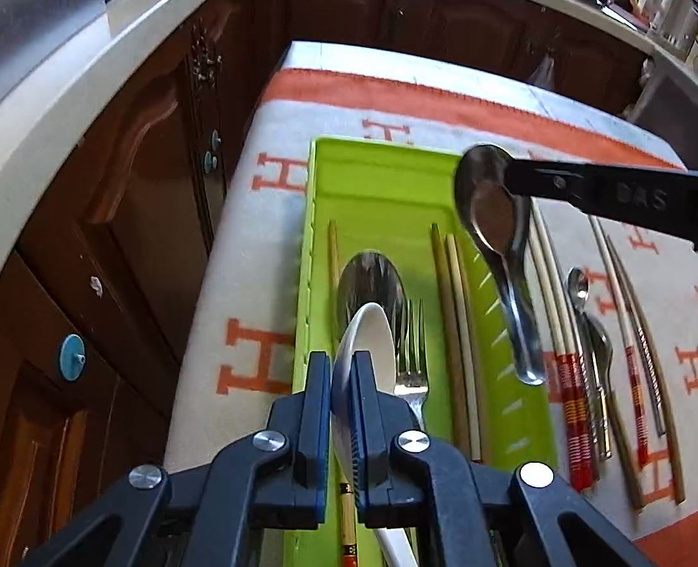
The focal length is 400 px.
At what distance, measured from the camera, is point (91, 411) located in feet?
0.92

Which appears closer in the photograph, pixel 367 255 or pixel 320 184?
pixel 367 255

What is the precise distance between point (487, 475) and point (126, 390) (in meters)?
0.39

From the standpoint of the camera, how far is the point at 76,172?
23.3cm

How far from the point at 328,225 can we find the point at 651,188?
0.20 metres

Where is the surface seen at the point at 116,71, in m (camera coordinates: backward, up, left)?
(-0.227, 0.157, 0.173)

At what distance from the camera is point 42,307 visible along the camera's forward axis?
8.21 inches

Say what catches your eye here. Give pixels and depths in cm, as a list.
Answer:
- metal spoon (495,221): 19.5 cm
- lime-green tray (386,176): 27.2 cm
- white ceramic spoon (366,337): 14.3 cm
- orange-and-cream cloth (270,228): 25.8 cm
- fork (411,343): 21.5 cm
- small spoon (582,292): 26.3 cm

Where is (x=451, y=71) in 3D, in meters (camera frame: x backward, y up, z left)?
(-0.460, 0.279, -0.140)

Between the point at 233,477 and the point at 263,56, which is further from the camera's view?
the point at 263,56

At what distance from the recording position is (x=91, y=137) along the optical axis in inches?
9.57

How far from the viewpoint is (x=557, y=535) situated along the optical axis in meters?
0.05

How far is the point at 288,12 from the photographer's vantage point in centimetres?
75.3

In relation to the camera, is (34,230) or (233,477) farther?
(34,230)

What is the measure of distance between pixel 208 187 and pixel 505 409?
1.963 feet

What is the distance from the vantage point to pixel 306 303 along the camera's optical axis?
177 millimetres

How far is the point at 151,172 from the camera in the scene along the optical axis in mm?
389

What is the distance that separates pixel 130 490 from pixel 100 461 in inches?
12.42
